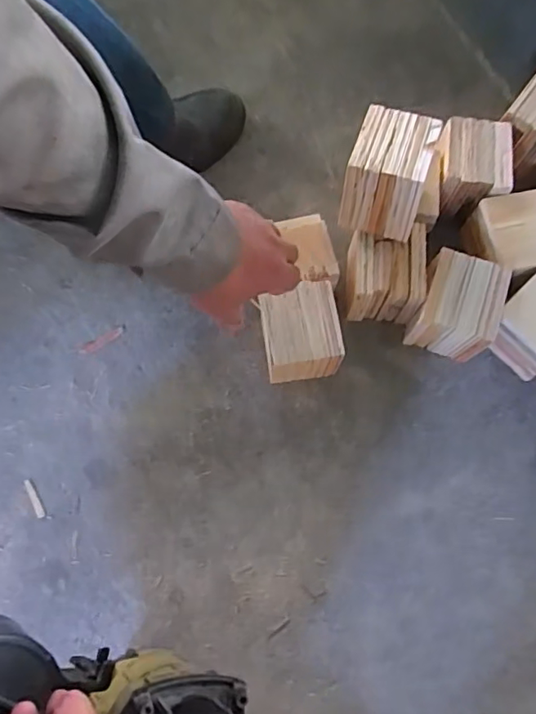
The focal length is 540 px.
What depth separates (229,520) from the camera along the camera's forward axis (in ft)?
2.038

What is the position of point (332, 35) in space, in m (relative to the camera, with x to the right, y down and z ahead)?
(0.103, -0.517, 0.873)

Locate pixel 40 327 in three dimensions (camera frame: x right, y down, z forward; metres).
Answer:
(-0.282, -0.037, 0.673)

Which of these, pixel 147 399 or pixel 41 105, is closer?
pixel 41 105

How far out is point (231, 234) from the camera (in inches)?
16.92

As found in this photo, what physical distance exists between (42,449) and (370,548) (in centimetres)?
39.7

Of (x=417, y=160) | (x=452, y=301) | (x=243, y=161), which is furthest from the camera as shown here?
(x=243, y=161)

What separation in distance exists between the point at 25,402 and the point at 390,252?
465mm

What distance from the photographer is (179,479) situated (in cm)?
62.8

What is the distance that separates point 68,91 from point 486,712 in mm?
681

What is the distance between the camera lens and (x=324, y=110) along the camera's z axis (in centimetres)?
80.1

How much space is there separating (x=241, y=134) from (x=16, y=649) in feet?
2.178

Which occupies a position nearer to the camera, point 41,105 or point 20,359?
point 41,105

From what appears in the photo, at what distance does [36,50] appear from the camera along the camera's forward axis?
27.0 cm

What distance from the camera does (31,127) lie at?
0.284 metres

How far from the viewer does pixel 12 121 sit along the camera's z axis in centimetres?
27.5

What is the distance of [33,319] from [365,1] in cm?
73.7

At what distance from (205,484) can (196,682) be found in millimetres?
250

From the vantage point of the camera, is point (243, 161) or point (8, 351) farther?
point (243, 161)

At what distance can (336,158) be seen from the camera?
75.6 cm

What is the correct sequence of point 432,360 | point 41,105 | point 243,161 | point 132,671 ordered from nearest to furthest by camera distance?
point 41,105, point 132,671, point 432,360, point 243,161

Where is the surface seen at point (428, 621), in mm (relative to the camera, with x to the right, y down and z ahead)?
(176, 290, 595)

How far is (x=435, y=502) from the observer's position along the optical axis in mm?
635
